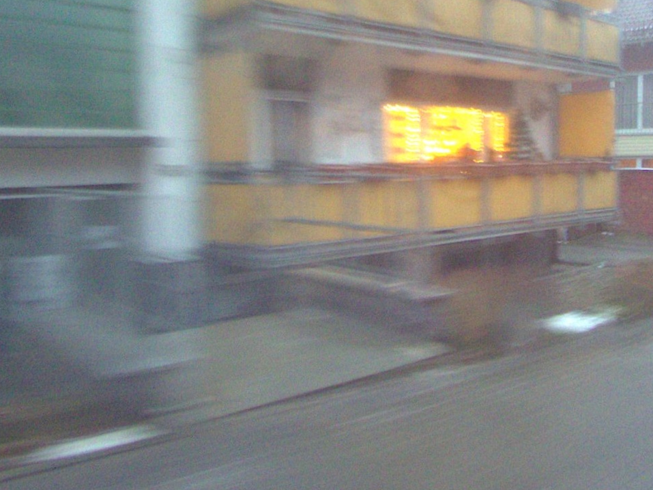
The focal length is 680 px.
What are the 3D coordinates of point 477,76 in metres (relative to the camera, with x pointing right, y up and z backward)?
(2.96, 3.17, -13.02)

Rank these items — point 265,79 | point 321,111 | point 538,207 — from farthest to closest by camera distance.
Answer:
1. point 538,207
2. point 321,111
3. point 265,79

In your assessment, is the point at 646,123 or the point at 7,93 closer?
the point at 7,93

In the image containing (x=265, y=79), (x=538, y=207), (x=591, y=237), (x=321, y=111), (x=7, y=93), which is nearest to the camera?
(x=7, y=93)

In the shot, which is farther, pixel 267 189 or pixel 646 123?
pixel 646 123

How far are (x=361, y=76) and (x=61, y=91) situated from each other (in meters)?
4.91

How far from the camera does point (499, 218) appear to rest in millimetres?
11308

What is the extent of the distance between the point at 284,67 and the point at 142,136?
8.72 feet

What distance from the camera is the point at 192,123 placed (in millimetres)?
9146

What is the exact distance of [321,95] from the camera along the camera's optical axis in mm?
10607

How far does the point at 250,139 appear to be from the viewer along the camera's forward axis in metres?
8.29

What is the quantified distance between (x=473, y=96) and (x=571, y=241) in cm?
688

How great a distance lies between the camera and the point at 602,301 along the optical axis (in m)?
8.12

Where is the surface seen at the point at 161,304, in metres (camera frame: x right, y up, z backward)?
(-2.19, -0.76, -9.11)

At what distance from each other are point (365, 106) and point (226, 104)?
325 cm

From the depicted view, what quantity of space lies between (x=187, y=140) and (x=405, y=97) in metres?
4.44

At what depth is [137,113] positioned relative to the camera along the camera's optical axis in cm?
885

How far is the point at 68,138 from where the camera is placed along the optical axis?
25.9 ft

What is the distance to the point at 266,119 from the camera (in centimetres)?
1038

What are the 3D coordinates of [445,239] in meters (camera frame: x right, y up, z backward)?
(1.87, 0.09, -10.55)

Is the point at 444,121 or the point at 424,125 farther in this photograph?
the point at 444,121

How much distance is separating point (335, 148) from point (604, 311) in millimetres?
4838

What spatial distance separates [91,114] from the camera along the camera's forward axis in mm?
8431
